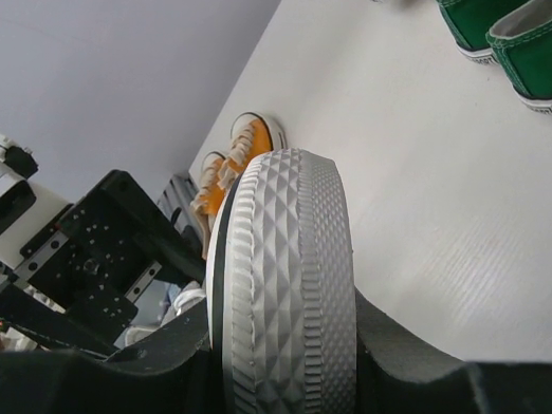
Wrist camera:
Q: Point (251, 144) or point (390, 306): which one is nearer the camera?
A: Point (390, 306).
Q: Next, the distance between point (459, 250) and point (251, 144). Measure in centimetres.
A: Approximately 33.2 centimetres.
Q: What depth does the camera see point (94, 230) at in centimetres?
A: Approximately 31.5 centimetres.
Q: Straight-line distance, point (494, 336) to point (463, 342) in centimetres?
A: Approximately 2.4 centimetres.
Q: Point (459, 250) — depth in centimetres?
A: Approximately 33.1 centimetres.
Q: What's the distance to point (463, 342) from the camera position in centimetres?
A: Approximately 30.3 centimetres.
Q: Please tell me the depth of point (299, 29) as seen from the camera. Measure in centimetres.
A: Approximately 68.4 centimetres.
